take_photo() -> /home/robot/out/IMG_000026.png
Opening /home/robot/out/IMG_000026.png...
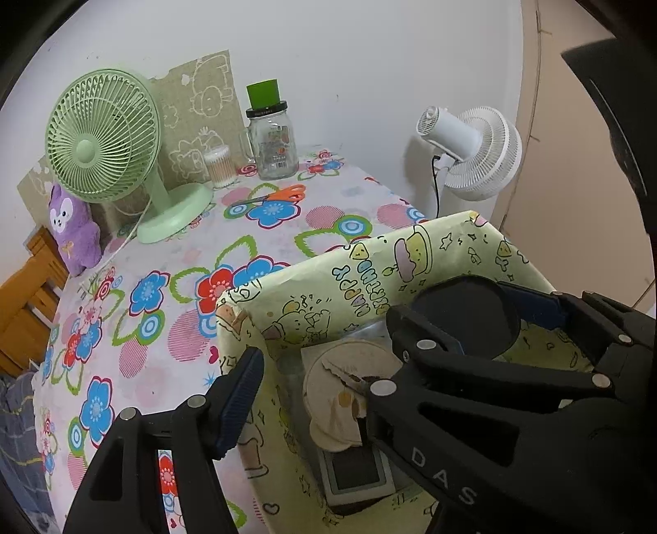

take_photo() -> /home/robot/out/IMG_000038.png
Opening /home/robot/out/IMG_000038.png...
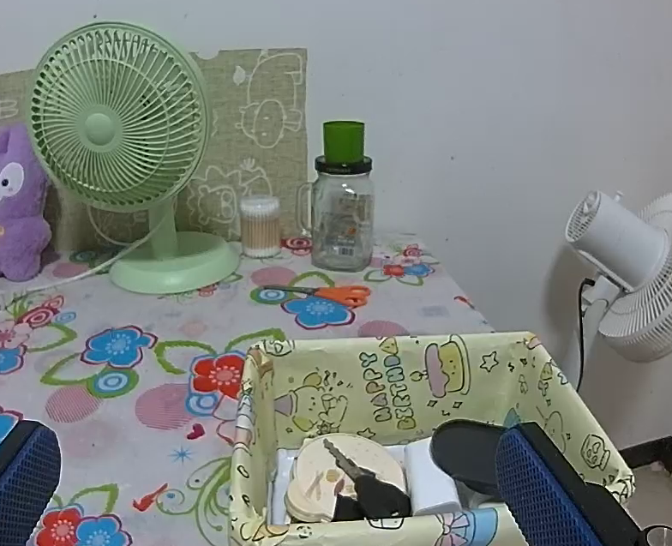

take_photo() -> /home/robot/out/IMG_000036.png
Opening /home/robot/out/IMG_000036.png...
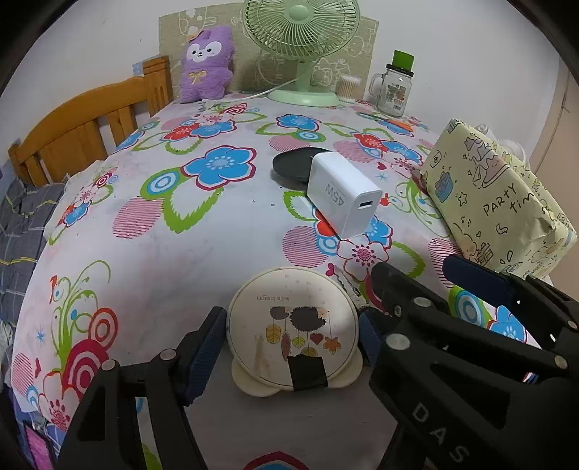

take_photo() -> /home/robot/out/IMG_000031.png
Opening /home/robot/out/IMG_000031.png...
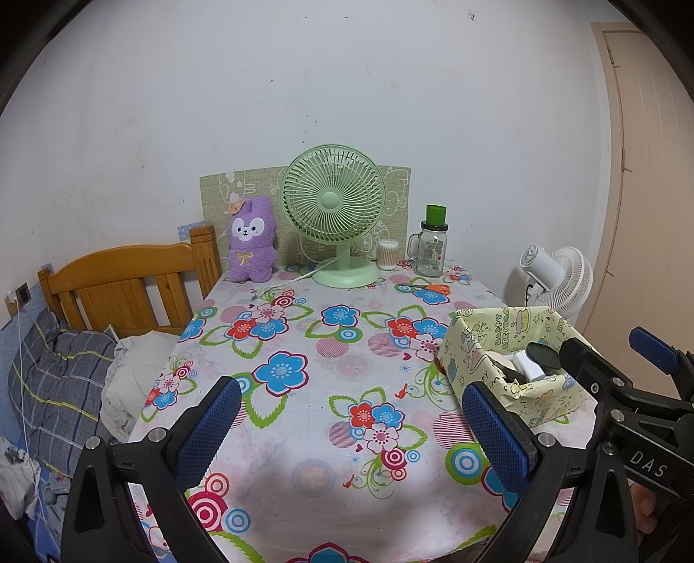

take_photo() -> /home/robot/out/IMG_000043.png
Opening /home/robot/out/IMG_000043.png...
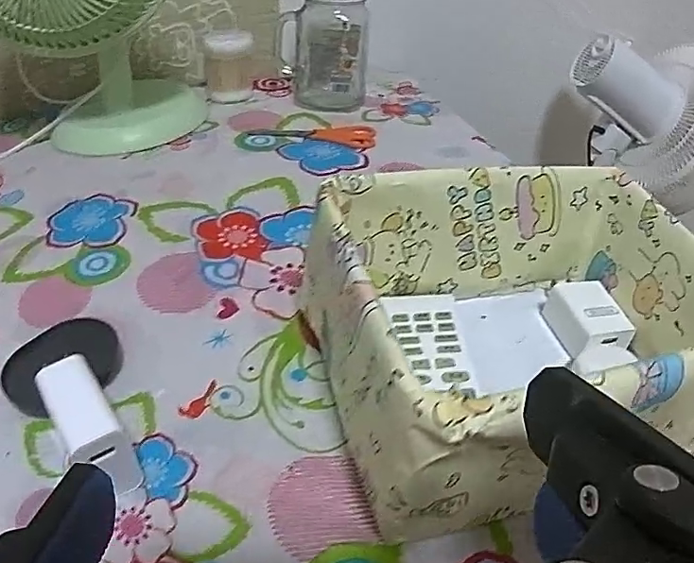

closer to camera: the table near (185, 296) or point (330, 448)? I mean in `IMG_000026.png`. point (330, 448)
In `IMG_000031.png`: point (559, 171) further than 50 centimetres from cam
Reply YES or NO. YES
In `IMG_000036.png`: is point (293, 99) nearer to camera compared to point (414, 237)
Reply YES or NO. NO
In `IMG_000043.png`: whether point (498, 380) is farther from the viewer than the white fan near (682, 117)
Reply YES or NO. NO
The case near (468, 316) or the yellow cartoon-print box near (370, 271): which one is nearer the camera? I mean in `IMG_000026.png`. case
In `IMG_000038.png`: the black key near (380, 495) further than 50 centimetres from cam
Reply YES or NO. NO
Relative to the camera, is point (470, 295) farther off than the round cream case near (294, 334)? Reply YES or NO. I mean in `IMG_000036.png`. YES
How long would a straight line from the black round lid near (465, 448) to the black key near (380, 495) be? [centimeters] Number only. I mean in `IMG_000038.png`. 6
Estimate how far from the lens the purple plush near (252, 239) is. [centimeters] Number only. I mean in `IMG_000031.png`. 62
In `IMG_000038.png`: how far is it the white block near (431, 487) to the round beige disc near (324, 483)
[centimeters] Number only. 6
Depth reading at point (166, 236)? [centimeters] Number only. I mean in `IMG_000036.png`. 16
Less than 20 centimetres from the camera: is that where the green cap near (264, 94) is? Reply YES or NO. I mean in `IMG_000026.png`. NO
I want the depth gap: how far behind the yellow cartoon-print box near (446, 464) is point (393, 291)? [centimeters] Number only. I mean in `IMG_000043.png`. 14
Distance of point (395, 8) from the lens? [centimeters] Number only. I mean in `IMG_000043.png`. 71
